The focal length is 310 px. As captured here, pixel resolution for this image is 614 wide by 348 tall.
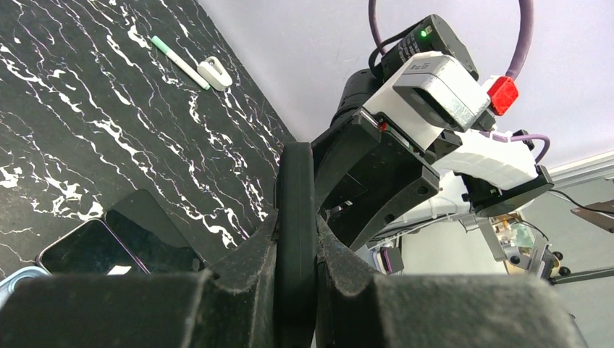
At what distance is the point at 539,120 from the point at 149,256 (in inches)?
31.62

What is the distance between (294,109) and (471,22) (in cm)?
42.8

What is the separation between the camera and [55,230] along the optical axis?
1.065ft

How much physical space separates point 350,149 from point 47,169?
0.337 m

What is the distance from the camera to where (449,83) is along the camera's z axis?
6.72 inches

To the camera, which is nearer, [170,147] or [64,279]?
[64,279]

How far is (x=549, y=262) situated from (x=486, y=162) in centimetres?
45.4

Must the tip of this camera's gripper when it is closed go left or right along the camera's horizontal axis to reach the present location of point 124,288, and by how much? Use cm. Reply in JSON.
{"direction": "left", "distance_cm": 1.7}

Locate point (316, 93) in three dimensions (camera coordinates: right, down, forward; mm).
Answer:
(38, -206, 777)

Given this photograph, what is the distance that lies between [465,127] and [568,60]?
63.7cm

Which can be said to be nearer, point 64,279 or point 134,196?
point 64,279

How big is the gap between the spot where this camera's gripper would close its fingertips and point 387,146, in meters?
0.101

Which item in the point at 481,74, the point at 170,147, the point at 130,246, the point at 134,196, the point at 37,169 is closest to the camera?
the point at 37,169

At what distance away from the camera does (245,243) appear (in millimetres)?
100

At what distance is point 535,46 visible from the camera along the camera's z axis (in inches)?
23.81

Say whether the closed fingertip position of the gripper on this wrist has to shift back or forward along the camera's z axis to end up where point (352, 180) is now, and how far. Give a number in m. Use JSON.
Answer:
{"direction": "forward", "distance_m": 0.095}

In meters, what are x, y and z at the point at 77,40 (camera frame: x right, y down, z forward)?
(-0.305, -0.186, 0.420)

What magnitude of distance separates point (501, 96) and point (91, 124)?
442 millimetres

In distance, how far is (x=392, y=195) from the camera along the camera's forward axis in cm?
22.8

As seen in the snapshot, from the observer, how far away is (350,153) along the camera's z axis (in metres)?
0.211

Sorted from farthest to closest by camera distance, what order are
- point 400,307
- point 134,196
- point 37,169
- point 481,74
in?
1. point 481,74
2. point 134,196
3. point 37,169
4. point 400,307

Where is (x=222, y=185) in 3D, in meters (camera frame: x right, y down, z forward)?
(-0.137, 0.014, 0.545)

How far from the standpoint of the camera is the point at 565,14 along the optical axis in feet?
1.857

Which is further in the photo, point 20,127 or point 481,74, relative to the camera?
point 481,74

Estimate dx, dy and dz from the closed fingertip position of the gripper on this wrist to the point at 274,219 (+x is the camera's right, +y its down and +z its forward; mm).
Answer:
(-8, -1, -26)

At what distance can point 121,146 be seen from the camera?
16.46 inches

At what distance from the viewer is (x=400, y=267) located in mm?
963
